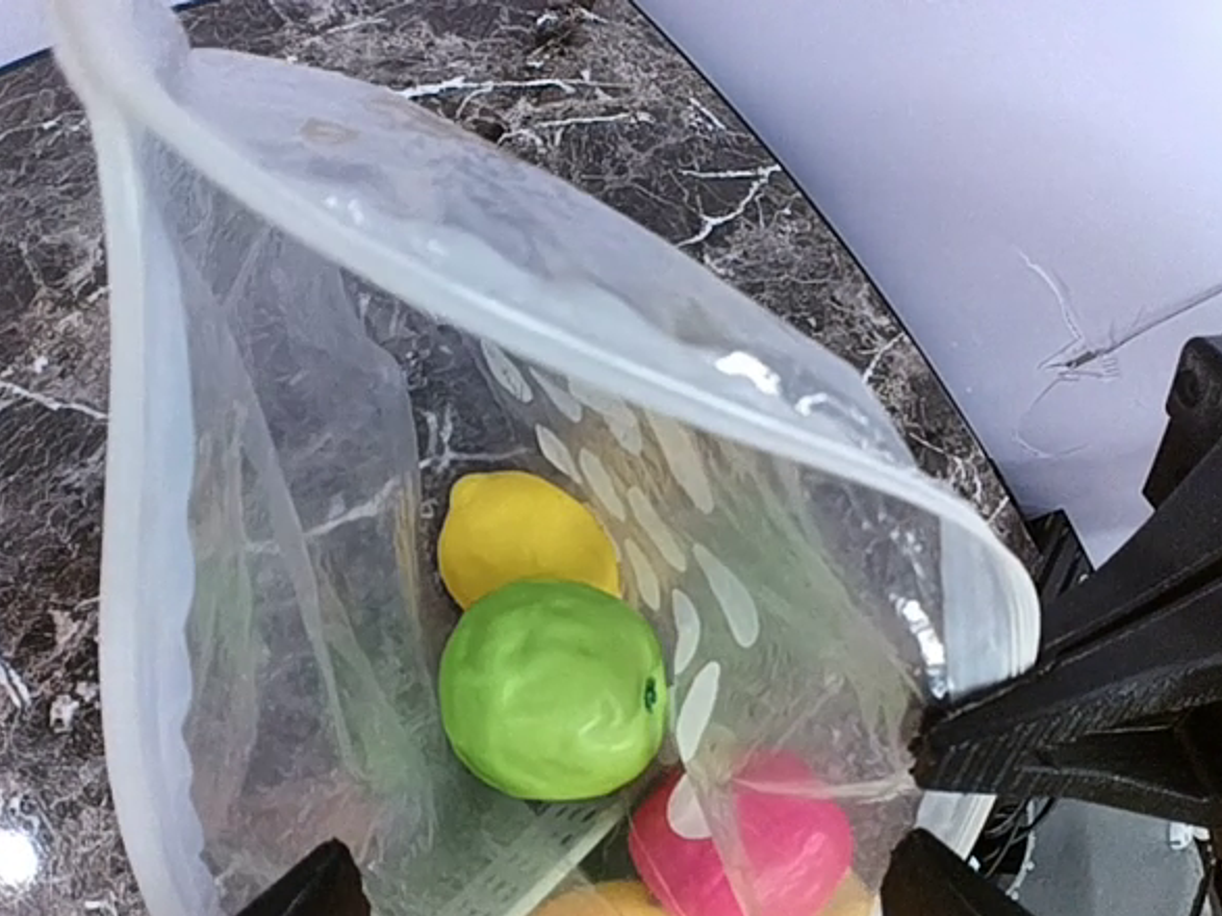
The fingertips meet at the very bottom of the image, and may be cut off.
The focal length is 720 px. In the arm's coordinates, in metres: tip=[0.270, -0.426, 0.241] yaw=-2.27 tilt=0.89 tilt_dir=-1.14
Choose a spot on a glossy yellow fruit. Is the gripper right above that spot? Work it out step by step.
Glossy yellow fruit: at (515, 525)
Where the gripper would land: (387, 796)
Gap right in the image ≈ 0.037 m
Gap up in the image ≈ 0.110 m
Image right, in the arm's axes = (cos(yaw), sin(yaw)) = (cos(-2.27), sin(-2.27)) = (-0.644, -0.765)
Image up, in the arm's axes = (-sin(yaw), cos(yaw)) = (0.765, -0.644)
Move = gap right * image right + gap up * image up = 0.037 * (-0.644, -0.765) + 0.110 * (0.765, -0.644) = (0.060, -0.099) m
Target = tip + move = (0.270, -0.426) + (0.060, -0.099) = (0.330, -0.525) m
Length of the move = sqrt(0.060^2 + (-0.099)^2) = 0.116 m
Lined up (within 0.02 m)? 0.116 >= 0.02, so no
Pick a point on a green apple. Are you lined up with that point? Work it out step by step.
Green apple: at (552, 675)
Where the gripper would land: (387, 796)
Gap right in the image ≈ 0.033 m
Gap up in the image ≈ 0.045 m
Image right, in the arm's axes = (cos(yaw), sin(yaw)) = (cos(-2.27), sin(-2.27)) = (-0.644, -0.765)
Image up, in the arm's axes = (-sin(yaw), cos(yaw)) = (0.765, -0.644)
Move = gap right * image right + gap up * image up = 0.033 * (-0.644, -0.765) + 0.045 * (0.765, -0.644) = (0.013, -0.054) m
Target = tip + move = (0.270, -0.426) + (0.013, -0.054) = (0.283, -0.480) m
Length of the move = sqrt(0.013^2 + (-0.054)^2) = 0.056 m
Lined up (within 0.02 m)? 0.056 >= 0.02, so no
